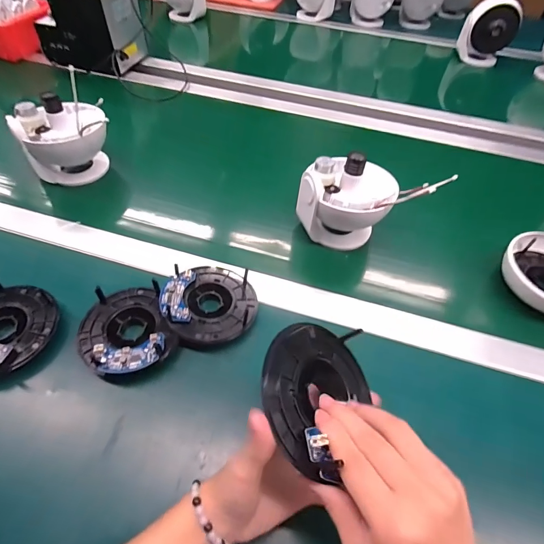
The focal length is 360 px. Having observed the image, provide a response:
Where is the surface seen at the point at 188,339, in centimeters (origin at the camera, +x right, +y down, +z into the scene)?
(-8.4, 6.8, 36.0)

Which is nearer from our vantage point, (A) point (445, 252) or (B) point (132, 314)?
(B) point (132, 314)

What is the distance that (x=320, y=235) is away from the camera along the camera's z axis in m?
0.48

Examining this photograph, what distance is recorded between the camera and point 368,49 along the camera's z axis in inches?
44.57

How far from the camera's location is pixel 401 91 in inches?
48.02

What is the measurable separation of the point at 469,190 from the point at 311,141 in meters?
0.48

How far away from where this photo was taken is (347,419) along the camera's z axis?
0.23 m

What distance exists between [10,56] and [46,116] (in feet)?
1.40

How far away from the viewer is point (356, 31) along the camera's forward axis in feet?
3.57

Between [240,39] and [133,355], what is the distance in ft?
3.87

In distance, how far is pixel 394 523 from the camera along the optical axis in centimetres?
17.8

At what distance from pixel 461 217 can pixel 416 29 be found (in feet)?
1.91

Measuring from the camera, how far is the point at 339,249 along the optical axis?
1.606 ft

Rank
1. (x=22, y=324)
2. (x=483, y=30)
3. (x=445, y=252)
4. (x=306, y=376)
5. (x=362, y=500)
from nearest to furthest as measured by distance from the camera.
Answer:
1. (x=362, y=500)
2. (x=306, y=376)
3. (x=22, y=324)
4. (x=483, y=30)
5. (x=445, y=252)

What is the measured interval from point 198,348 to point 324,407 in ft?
0.55

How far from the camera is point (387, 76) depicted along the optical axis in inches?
46.70

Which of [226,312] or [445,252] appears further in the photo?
[445,252]

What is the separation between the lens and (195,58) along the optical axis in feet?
3.48

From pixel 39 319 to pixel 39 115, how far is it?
0.31 metres

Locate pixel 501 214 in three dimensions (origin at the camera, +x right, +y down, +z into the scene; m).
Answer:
(0.644, -0.162, 1.002)

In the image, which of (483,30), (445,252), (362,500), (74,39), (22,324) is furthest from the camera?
(445,252)

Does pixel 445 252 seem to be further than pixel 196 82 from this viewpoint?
Yes

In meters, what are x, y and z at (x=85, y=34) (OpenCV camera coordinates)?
(-0.365, -0.463, 0.693)
